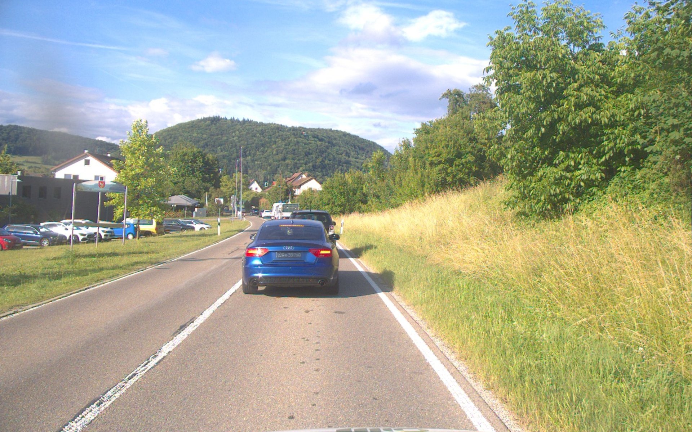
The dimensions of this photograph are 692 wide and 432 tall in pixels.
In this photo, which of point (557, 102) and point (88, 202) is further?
point (88, 202)

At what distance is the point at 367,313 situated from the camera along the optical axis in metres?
9.09

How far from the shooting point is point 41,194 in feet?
211

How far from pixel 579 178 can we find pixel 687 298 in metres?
10.4

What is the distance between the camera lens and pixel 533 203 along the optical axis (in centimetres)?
1666

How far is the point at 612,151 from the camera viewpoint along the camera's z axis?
590 inches

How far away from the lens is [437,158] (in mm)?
45695

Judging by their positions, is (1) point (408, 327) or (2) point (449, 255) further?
(2) point (449, 255)

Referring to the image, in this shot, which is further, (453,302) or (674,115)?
(674,115)

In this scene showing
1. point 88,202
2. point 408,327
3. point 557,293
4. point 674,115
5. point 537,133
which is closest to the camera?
point 408,327

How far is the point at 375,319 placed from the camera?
852 cm

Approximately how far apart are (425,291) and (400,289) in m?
1.28

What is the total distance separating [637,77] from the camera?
15.7m

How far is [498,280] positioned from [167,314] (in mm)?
6196

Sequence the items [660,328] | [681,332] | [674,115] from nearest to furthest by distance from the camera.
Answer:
1. [681,332]
2. [660,328]
3. [674,115]

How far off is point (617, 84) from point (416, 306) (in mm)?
10555

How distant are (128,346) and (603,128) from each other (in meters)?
12.9

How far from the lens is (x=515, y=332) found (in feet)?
21.9

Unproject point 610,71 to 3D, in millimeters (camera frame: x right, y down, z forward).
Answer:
(7102, -3693, 15998)

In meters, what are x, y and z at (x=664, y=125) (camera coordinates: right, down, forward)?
(5.13, -1.36, 9.55)

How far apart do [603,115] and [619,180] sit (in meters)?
1.83

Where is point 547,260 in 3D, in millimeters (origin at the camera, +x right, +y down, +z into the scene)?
(3512, 821, 10424)

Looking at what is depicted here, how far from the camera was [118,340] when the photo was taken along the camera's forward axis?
23.1 ft
